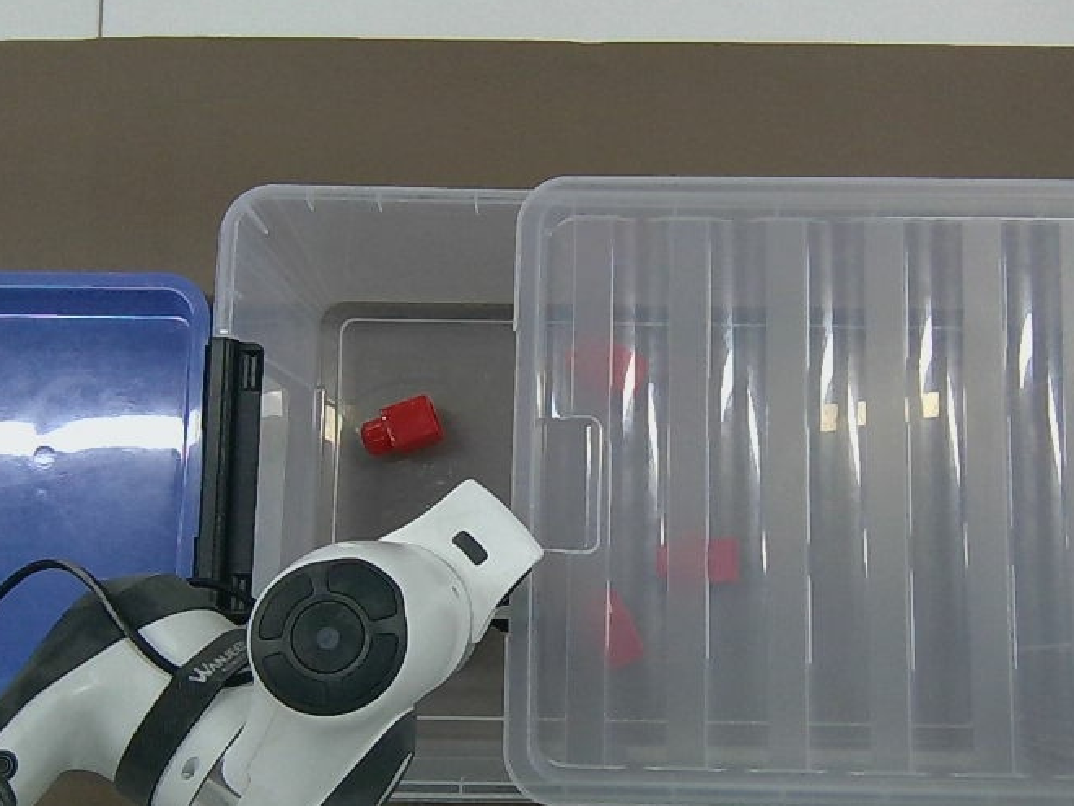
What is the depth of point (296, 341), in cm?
87.4
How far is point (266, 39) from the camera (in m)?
0.894
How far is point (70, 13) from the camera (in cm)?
90.7
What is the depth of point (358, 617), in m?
0.491
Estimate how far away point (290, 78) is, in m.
0.892
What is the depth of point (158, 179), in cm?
88.6
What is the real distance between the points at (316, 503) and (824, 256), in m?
0.415
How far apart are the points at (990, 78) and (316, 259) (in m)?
0.556
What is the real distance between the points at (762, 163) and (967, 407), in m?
0.308
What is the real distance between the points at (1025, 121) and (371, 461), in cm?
58.5
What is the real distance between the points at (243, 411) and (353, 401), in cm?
17.5
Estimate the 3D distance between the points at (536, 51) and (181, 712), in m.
0.618
